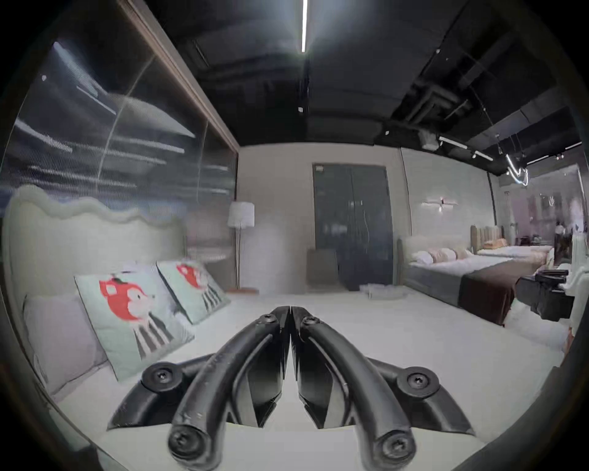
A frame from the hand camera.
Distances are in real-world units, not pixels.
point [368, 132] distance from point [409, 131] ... 1.44 m.
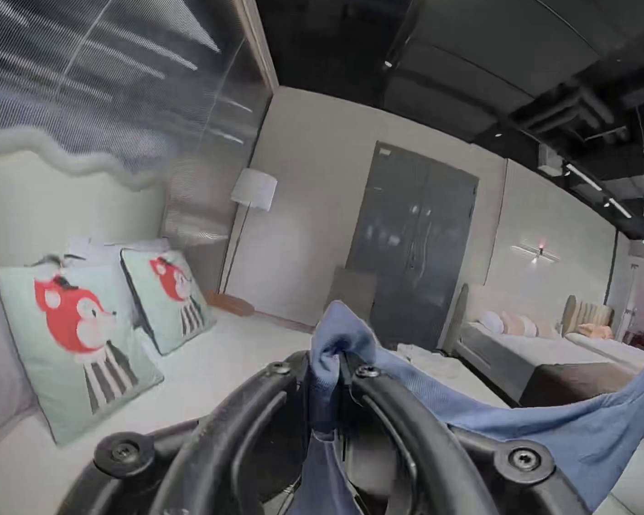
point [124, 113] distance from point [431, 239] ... 3.11 m.
